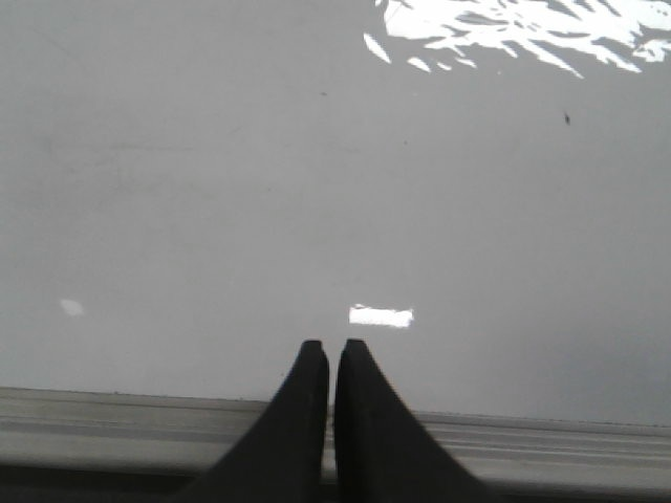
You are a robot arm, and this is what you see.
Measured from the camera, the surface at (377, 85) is fifteen centimetres away.
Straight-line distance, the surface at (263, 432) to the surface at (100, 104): twelve centimetres.
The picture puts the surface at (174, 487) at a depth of fourteen centimetres.
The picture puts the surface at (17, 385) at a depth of fourteen centimetres.
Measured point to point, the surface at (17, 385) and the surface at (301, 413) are ten centimetres apart.
